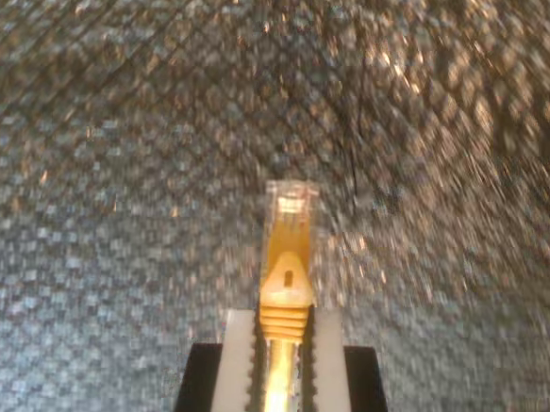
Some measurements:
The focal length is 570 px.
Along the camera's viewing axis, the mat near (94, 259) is 24 centimetres out.
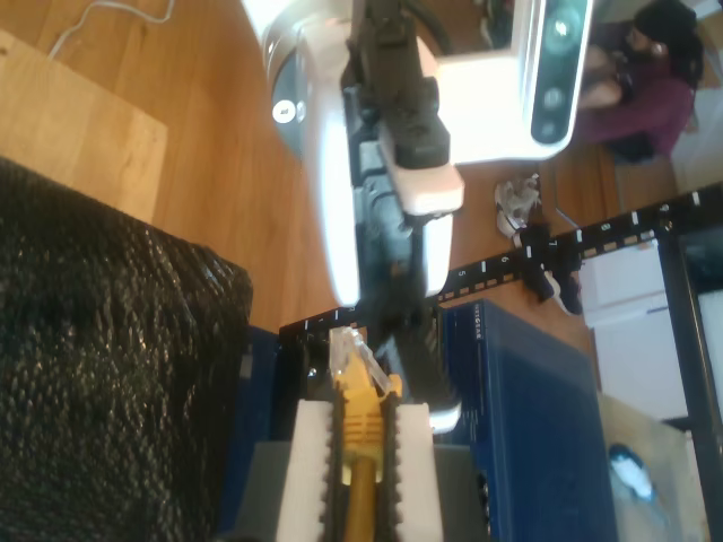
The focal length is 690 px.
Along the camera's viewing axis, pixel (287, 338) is 76 centimetres out.
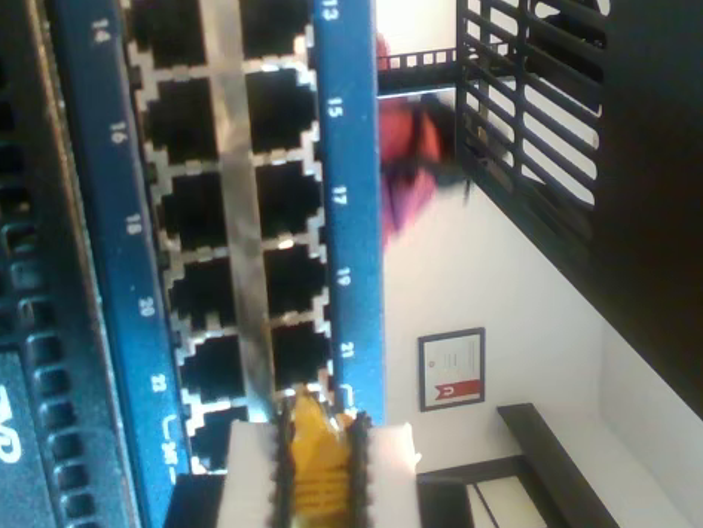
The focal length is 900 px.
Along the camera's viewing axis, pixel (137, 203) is 13 centimetres out.
